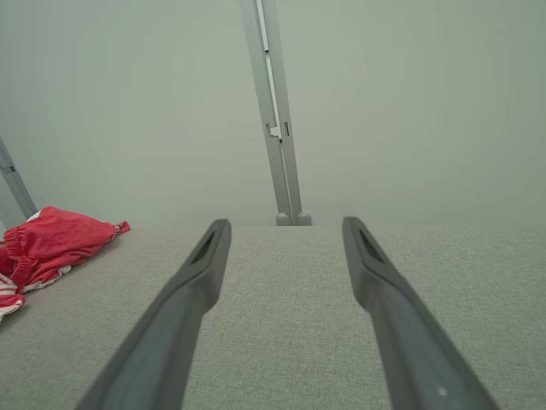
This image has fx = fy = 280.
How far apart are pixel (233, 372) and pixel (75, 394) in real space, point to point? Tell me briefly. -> The straight-line distance between pixel (233, 372) and pixel (75, 394) is 15.1 cm.
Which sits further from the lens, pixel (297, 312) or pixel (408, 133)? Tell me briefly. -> Comparing pixel (408, 133) with pixel (297, 312), the object at greater depth is pixel (408, 133).
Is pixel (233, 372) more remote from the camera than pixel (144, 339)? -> Yes
